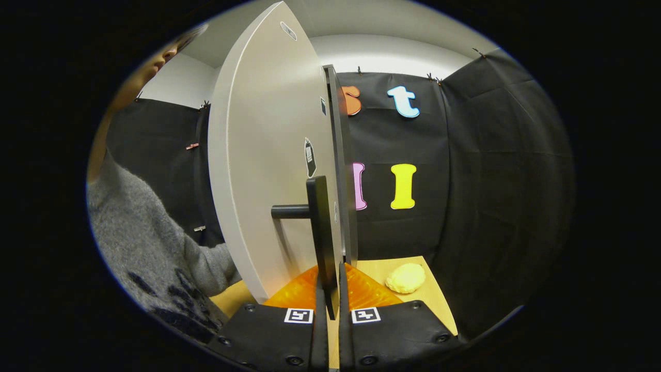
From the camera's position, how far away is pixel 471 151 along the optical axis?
63.4 cm

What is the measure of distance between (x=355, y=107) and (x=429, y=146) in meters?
0.494

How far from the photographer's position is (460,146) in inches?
27.56

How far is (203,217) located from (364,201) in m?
1.152

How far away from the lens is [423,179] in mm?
839

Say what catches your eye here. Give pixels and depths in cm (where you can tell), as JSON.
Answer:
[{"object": "grey cabinet door", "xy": [263, 170]}, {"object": "wooden table", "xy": [377, 269], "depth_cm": 70.7}]

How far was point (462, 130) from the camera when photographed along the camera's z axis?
662mm

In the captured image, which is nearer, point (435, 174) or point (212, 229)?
point (435, 174)

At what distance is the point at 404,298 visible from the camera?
442 millimetres

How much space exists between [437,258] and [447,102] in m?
1.160

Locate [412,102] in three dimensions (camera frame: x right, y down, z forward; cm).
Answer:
(47.9, -59.1, 76.8)

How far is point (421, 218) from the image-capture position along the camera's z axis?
0.874m

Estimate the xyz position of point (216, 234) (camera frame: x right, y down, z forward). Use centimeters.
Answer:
(-85.1, 37.5, 97.4)

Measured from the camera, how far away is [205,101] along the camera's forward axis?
88.9cm

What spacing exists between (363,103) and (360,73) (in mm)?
258

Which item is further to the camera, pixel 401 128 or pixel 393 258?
pixel 393 258

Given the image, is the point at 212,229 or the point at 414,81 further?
the point at 212,229

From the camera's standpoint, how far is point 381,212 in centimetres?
89.2
